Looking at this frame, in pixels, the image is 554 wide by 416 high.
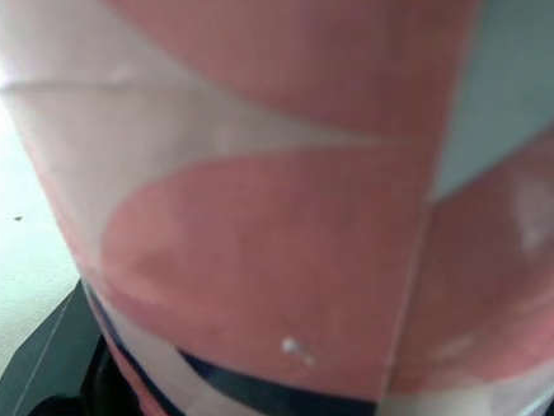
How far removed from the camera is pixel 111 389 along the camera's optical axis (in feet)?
0.224

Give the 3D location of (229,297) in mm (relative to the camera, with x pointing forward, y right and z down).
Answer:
(51, -5, 9)

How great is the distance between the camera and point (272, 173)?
44 millimetres

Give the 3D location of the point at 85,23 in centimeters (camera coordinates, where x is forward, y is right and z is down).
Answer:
(4.3, -1.7, -1.6)

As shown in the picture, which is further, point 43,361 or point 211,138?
point 43,361

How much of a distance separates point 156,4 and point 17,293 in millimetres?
85

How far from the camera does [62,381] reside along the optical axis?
0.209ft

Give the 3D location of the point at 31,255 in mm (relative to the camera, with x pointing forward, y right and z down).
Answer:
(111, -55, 10)

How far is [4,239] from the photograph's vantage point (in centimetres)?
11.4

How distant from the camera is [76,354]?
0.219 ft

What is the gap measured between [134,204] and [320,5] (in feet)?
0.085

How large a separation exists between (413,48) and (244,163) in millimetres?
17

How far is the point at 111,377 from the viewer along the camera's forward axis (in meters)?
0.068

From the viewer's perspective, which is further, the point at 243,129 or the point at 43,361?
the point at 43,361

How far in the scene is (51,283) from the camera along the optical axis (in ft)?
0.346

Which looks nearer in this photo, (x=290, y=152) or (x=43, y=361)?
(x=290, y=152)

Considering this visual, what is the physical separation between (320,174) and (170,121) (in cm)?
1.4

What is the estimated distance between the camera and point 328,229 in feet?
0.148

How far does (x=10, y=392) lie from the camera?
6.4 cm
